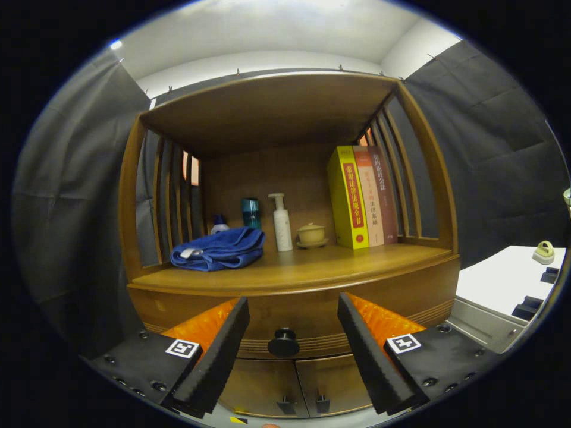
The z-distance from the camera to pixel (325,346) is 208 millimeters.
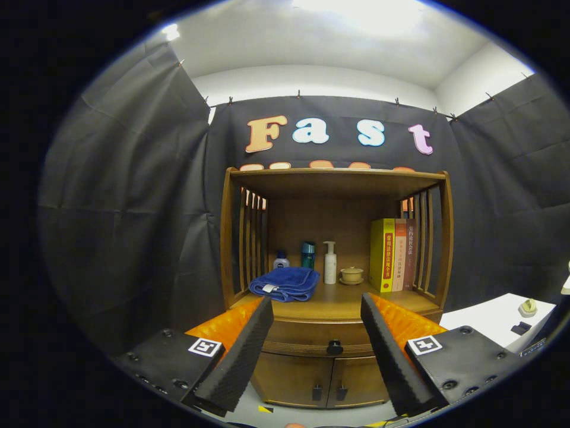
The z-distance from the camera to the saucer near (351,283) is 680 millimeters.
